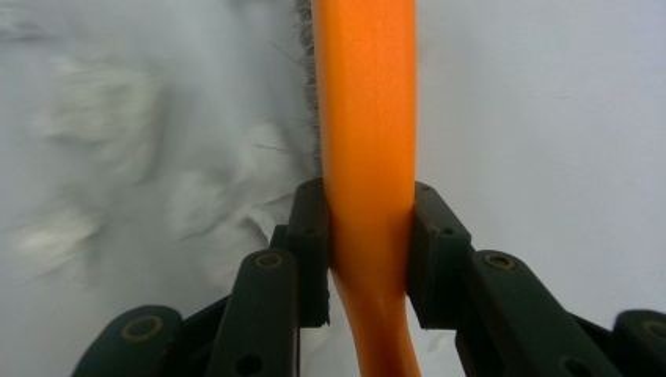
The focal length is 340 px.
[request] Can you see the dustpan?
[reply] Nope.
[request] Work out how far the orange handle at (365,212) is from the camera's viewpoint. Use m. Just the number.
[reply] 0.086
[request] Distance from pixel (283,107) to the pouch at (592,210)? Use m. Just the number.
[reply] Not in frame.
